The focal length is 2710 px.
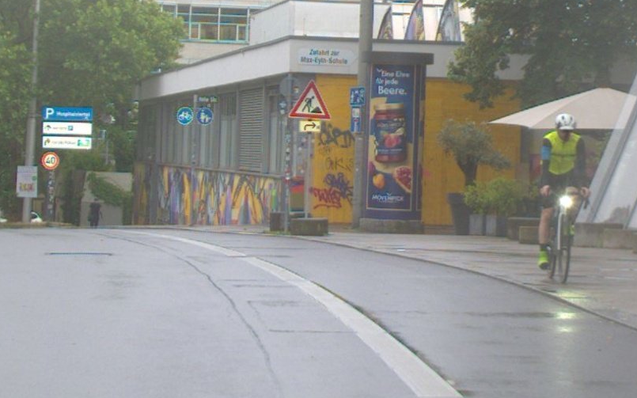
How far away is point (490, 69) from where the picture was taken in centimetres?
6220

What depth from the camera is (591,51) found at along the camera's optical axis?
6146 centimetres

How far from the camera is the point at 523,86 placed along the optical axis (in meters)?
67.0

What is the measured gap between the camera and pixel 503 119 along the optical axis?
186 feet

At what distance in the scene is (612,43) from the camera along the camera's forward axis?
61.3 m

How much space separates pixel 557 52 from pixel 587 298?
39002 mm

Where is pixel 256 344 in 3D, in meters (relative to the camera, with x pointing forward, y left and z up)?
(17.91, 0.41, -0.95)

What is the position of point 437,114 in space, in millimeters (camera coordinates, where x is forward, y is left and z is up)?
(62186, -2736, 1931)

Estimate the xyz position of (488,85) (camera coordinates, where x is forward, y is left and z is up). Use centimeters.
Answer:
(6257, -392, 259)

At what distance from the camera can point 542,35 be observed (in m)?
62.9

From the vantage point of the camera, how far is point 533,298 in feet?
77.2

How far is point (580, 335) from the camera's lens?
19.3 metres

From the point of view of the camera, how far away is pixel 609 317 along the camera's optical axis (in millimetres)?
21420
